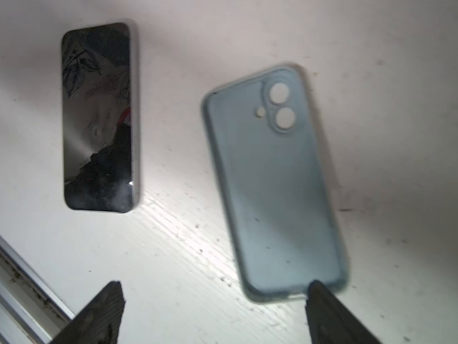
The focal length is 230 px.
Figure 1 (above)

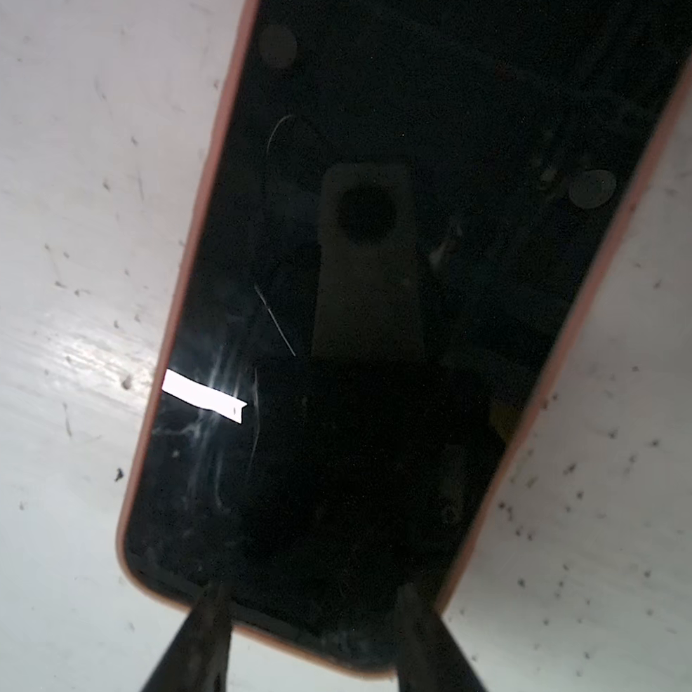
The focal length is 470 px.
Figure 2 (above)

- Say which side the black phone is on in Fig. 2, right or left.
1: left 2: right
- 2
